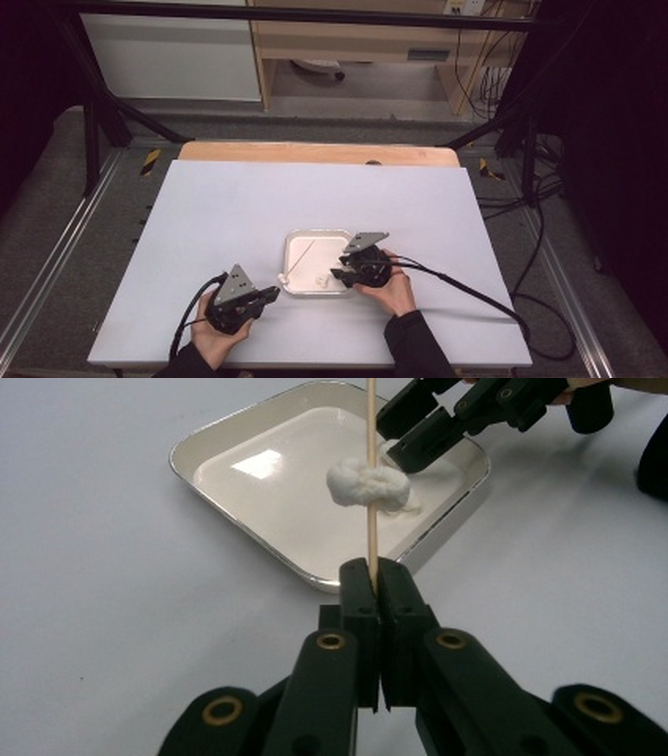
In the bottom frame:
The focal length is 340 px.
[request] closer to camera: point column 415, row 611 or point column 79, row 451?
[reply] Point column 415, row 611.
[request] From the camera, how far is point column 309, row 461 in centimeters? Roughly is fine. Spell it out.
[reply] Twenty-three centimetres.
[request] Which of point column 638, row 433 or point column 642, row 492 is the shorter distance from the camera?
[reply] Point column 642, row 492.
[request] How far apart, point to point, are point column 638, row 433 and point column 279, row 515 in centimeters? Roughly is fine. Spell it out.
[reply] Twenty-nine centimetres.
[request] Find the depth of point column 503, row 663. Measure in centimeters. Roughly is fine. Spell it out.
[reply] Fifteen centimetres.
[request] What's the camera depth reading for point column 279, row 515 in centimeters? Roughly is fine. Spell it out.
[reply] Nineteen centimetres.
